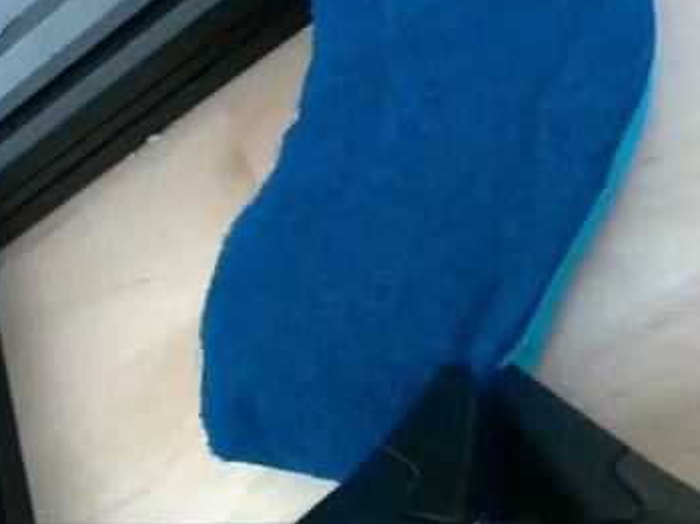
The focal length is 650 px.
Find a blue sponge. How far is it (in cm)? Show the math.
Pixel: (408, 237)
Edge pixels: (284, 148), (591, 233)
Span in pixels = √((591 − 284)² + (233 − 148)²) = 319 px
Real span ≈ 5.7 cm
Distance = focal length × real span / span in pixels = 650 × 5.7 / 319 = 11.6 cm
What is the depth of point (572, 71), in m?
0.107
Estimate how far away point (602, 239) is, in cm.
11.1
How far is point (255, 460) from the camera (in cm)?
11.2
